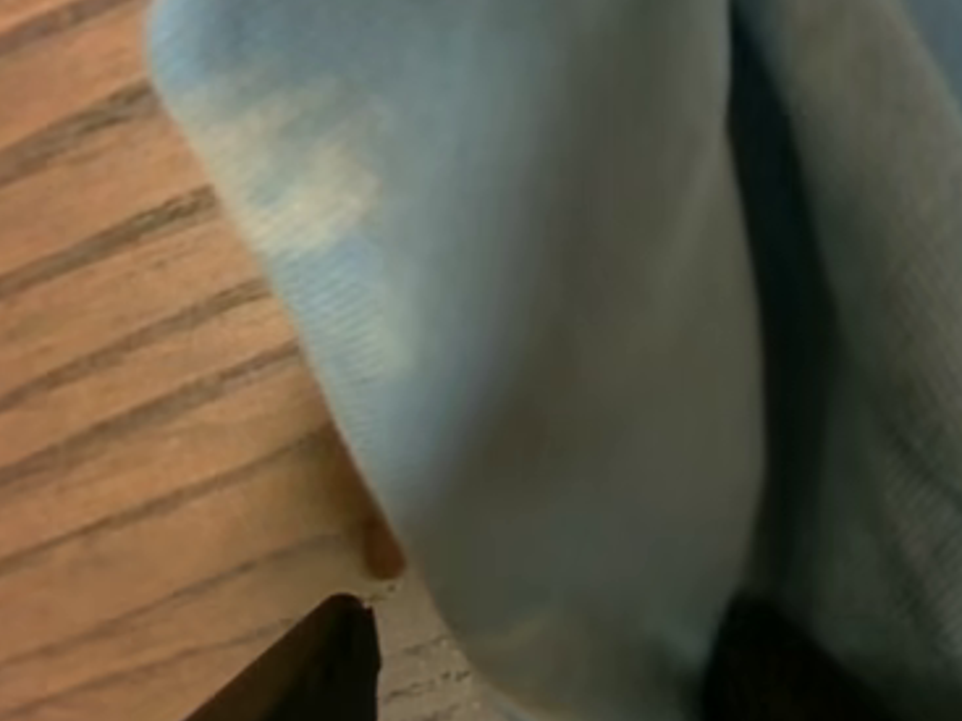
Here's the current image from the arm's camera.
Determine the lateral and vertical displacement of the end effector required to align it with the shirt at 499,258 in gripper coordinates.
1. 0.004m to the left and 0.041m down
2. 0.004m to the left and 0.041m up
2.
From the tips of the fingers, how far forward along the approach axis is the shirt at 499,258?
0.012m.
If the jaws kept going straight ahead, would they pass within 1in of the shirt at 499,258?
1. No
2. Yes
1.
